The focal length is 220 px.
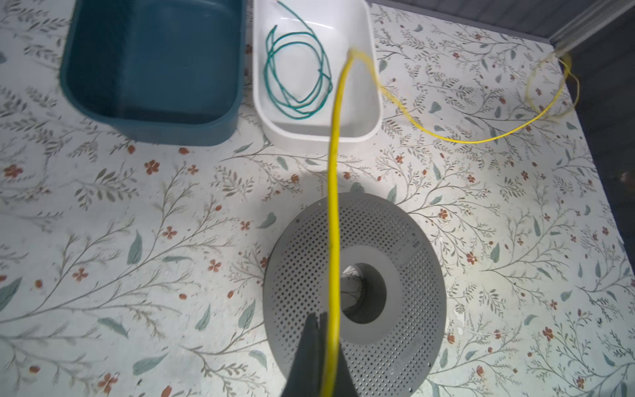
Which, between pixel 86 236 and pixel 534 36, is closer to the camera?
pixel 86 236

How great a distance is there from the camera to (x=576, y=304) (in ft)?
1.229

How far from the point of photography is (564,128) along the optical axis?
1.571 ft

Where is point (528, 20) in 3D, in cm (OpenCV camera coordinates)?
(50.1, -39.8, 53.0)

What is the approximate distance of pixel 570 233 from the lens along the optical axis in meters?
0.410

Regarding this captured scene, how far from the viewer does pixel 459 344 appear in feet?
1.018

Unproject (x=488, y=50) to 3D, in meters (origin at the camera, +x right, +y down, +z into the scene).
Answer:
(0.369, -0.299, 0.480)

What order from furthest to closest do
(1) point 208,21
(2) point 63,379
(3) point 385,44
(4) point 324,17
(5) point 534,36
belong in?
(5) point 534,36 > (3) point 385,44 > (4) point 324,17 > (1) point 208,21 > (2) point 63,379

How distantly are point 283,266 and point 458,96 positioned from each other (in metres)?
0.441

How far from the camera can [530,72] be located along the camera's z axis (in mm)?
497

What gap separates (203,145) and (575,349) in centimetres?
62.6

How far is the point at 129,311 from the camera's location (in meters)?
0.233

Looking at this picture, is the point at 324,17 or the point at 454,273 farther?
the point at 324,17

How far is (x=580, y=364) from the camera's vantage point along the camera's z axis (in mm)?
349

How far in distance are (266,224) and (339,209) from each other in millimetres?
101

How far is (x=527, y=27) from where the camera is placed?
0.550 meters
